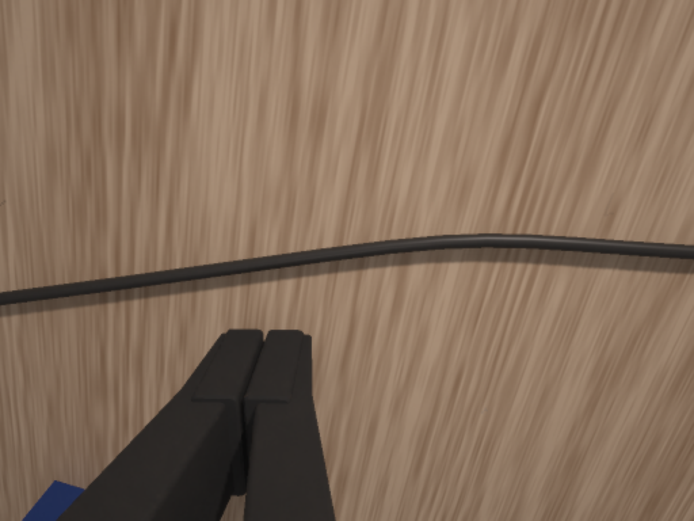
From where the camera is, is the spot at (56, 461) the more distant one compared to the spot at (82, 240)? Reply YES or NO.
YES
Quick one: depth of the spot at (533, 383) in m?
0.115 meters
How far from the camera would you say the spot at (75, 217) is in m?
0.103 meters
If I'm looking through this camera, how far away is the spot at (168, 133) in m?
0.096 meters
